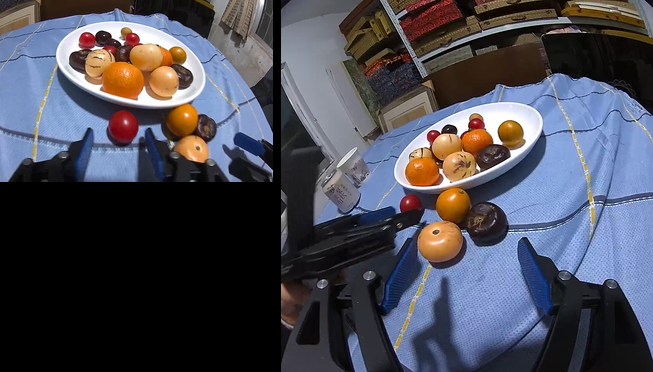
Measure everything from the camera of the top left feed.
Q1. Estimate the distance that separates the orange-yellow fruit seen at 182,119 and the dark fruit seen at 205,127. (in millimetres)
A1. 46

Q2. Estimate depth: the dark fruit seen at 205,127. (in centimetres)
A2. 12.8

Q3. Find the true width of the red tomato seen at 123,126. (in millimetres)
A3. 30

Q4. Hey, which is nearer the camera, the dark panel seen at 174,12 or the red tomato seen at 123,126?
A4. red tomato

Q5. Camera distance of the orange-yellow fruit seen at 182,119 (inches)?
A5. 4.7

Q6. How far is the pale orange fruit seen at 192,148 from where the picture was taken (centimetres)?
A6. 10.2

